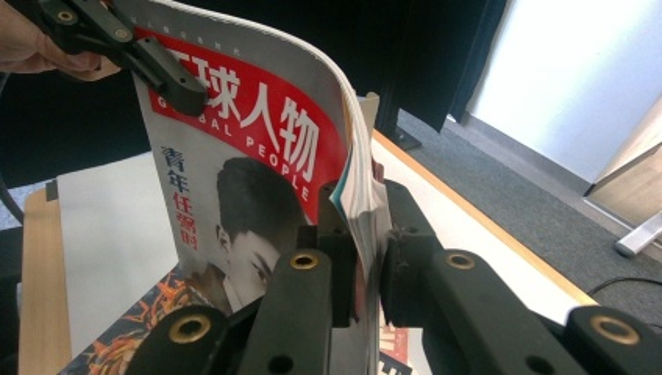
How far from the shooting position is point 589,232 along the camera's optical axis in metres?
1.444

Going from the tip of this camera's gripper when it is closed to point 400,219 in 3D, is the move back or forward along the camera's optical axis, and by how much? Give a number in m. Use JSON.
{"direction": "back", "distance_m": 0.027}

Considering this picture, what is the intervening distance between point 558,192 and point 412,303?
6.163 feet

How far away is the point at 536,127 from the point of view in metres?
1.689

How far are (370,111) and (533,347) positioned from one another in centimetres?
37.9

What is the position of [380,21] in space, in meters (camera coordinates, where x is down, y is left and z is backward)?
(-0.681, -0.205, -1.390)

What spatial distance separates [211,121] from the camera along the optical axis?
7.29 inches

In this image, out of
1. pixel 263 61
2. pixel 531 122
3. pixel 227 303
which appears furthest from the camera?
pixel 531 122

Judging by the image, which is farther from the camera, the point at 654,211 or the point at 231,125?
the point at 654,211

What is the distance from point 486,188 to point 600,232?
48.8 centimetres

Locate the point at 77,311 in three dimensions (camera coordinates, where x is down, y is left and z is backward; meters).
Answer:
(0.131, 0.265, -0.352)

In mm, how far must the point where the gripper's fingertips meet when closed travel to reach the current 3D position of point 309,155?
50

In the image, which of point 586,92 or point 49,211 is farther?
point 586,92

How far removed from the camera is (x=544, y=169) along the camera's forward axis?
170.8 centimetres

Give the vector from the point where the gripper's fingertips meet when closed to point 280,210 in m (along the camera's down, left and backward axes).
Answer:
(0.006, 0.036, -0.070)

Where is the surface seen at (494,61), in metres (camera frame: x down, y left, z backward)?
(-0.646, -0.845, -1.742)

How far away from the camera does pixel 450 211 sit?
51.3 cm

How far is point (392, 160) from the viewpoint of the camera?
0.606 m

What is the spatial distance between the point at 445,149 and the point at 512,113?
381 millimetres

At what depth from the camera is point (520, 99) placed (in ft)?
5.580

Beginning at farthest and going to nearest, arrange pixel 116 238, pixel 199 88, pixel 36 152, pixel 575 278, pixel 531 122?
pixel 531 122
pixel 575 278
pixel 36 152
pixel 116 238
pixel 199 88

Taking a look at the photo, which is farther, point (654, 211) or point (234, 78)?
point (654, 211)

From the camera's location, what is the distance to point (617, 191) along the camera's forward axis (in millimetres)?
1674

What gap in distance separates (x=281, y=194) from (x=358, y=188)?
9.8 cm

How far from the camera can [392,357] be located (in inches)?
12.50

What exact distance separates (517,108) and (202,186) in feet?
6.176

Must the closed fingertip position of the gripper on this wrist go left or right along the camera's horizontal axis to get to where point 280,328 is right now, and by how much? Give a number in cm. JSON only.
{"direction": "left", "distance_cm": 1.7}
